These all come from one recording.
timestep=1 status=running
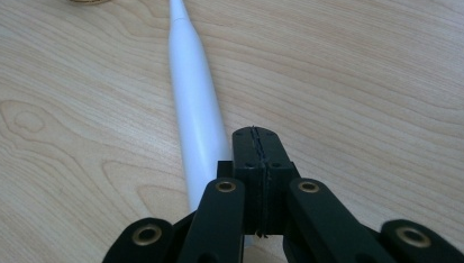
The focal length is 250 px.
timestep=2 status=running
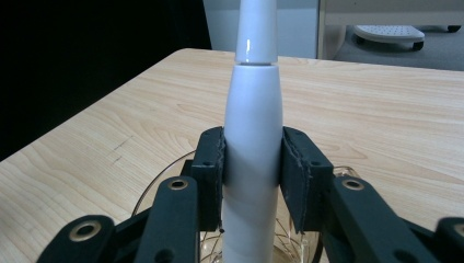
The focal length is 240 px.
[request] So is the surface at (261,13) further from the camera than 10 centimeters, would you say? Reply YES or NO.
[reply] NO
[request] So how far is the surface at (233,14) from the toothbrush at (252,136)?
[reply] About 139.4 centimeters, straight-line.
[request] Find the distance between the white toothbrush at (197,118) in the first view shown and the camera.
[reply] It's 13.6 centimeters away.
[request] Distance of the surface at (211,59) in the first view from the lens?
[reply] I'd estimate 17.4 centimeters.
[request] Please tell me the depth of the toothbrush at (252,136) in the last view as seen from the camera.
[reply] 8.8 centimeters.
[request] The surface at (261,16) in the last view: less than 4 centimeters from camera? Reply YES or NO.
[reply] NO
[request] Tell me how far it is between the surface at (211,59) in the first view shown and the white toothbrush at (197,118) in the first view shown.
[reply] About 5.9 centimeters apart.
